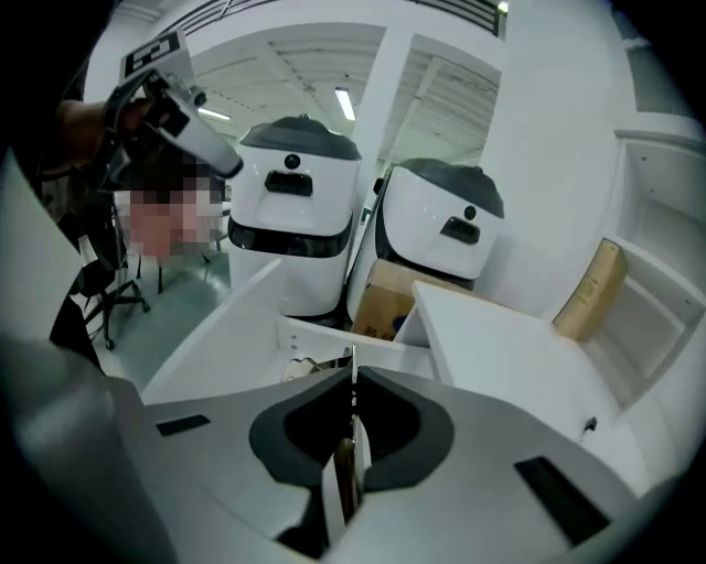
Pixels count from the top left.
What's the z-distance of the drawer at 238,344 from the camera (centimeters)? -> The drawer at 238,344 sits about 17.2 cm away.
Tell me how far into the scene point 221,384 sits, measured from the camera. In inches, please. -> I'd estimate 5.5 in.
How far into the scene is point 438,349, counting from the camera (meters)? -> 0.149 m from the camera.
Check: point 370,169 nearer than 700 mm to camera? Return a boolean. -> False
